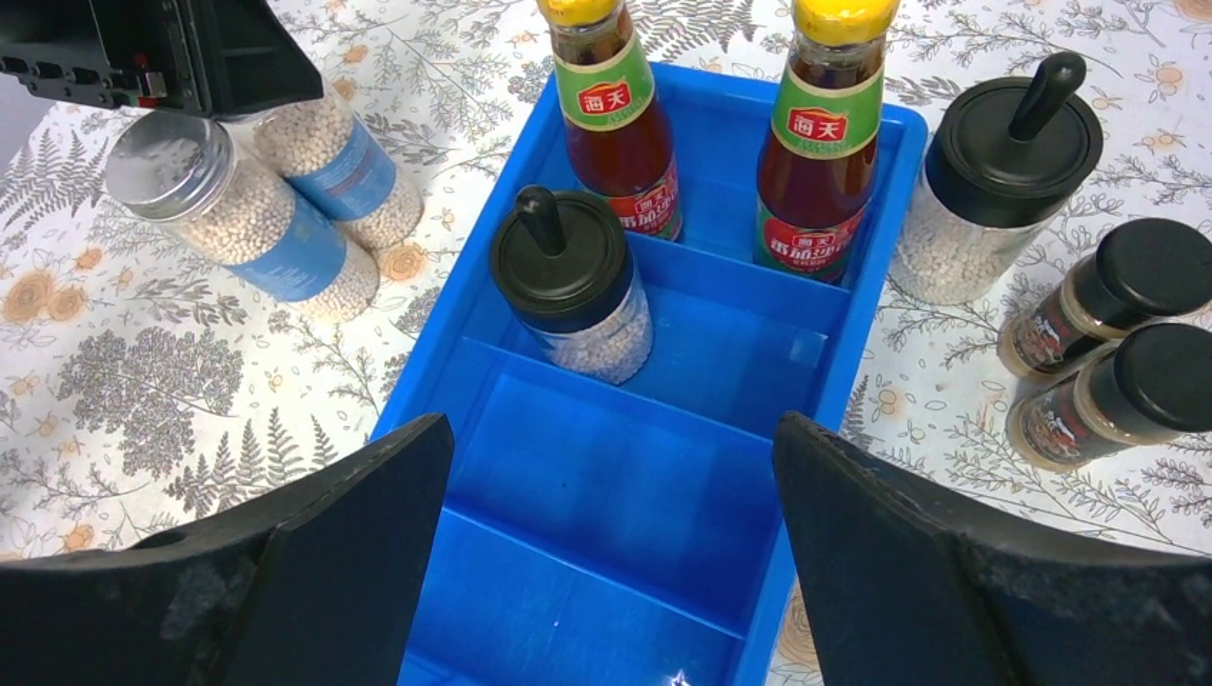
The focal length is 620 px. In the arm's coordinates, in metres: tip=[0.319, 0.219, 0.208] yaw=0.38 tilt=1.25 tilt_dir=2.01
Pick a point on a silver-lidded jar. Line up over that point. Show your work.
Silver-lidded jar: pixel (183, 175)
Where the gripper would land: (685, 513)
Offset right in the picture: about -0.210 m
Offset up in the picture: about 0.141 m
Picture right, in the arm's axes = (cos(yaw), sin(yaw)) = (cos(0.38), sin(0.38)) = (0.929, 0.371)
Picture up, in the arm's axes = (-sin(yaw), cos(yaw)) = (-0.371, 0.929)
Move = offset right * picture right + offset up * picture up = -0.210 * (0.929, 0.371) + 0.141 * (-0.371, 0.929) = (-0.247, 0.053) m
Goal = tip + move = (0.319, 0.219) + (-0.247, 0.053) = (0.072, 0.272) m
Length of the move = sqrt((-0.247)^2 + 0.053^2) = 0.253 m
Already lined up (within 0.02 m)? 0.253 >= 0.02, so no
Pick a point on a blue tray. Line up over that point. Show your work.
Blue tray: pixel (608, 506)
Where the gripper would land: (685, 513)
Offset right in the picture: about -0.041 m
Offset up in the picture: about 0.005 m
Picture right, in the arm's axes = (cos(yaw), sin(yaw)) = (cos(0.38), sin(0.38)) = (0.929, 0.371)
Picture up, in the arm's axes = (-sin(yaw), cos(yaw)) = (-0.371, 0.929)
Move = offset right * picture right + offset up * picture up = -0.041 * (0.929, 0.371) + 0.005 * (-0.371, 0.929) = (-0.040, -0.011) m
Goal = tip + move = (0.319, 0.219) + (-0.040, -0.011) = (0.279, 0.208) m
Length of the move = sqrt((-0.040)^2 + (-0.011)^2) = 0.041 m
Already lined up (within 0.02 m)? 0.041 >= 0.02, so no
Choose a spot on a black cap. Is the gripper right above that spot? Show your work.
Black cap: pixel (1016, 146)
Where the gripper would land: (685, 513)
Offset right in the picture: about 0.154 m
Offset up in the picture: about 0.131 m
Picture right, in the arm's axes = (cos(yaw), sin(yaw)) = (cos(0.38), sin(0.38)) = (0.929, 0.371)
Picture up, in the arm's axes = (-sin(yaw), cos(yaw)) = (-0.371, 0.929)
Move = offset right * picture right + offset up * picture up = 0.154 * (0.929, 0.371) + 0.131 * (-0.371, 0.929) = (0.094, 0.179) m
Goal = tip + move = (0.319, 0.219) + (0.094, 0.179) = (0.413, 0.398) m
Length of the move = sqrt(0.094^2 + 0.179^2) = 0.202 m
Lined up (within 0.02 m)? 0.202 >= 0.02, so no
